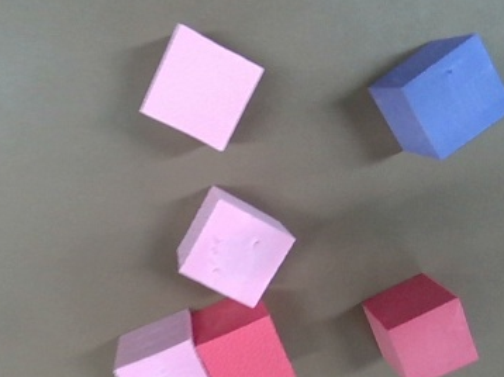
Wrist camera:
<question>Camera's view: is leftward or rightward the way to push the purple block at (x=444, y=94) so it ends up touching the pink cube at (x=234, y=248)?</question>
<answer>leftward</answer>
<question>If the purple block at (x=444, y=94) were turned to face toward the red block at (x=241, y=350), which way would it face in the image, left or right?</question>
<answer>left</answer>
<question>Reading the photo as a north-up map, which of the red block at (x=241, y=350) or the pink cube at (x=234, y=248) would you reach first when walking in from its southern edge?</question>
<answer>the red block</answer>
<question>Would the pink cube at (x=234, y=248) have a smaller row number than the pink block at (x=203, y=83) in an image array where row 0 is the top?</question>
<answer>no</answer>
